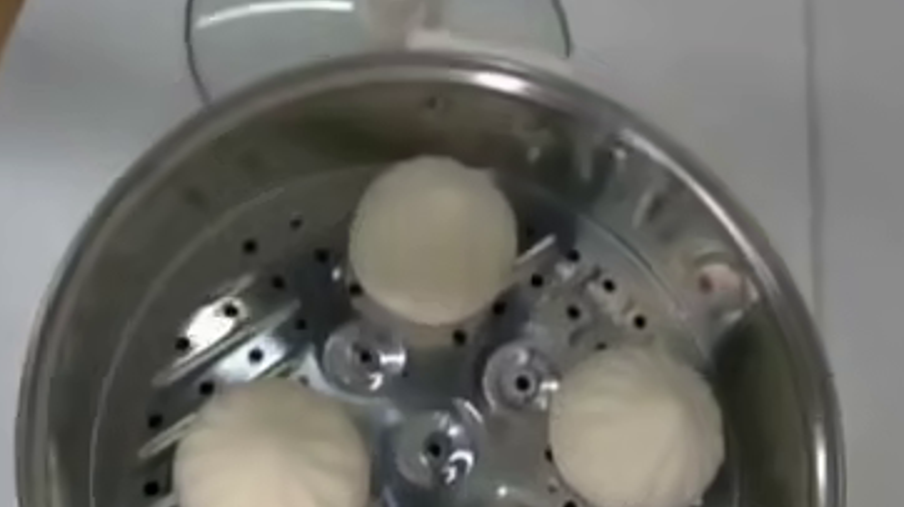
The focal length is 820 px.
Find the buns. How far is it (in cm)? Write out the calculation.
Position in the image: (433, 238)
Opposite edges: (354, 212), (512, 269)
Size in the image = sqrt((512 - 354)^2 + (269 - 212)^2) = 168 px
True size: about 7.4 cm
Depth = focal length * true size / size in the image = 820 * 7.4 / 168 = 36.1 cm
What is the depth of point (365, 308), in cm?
37.5
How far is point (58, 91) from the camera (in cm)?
55.3
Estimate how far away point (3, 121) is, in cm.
53.8
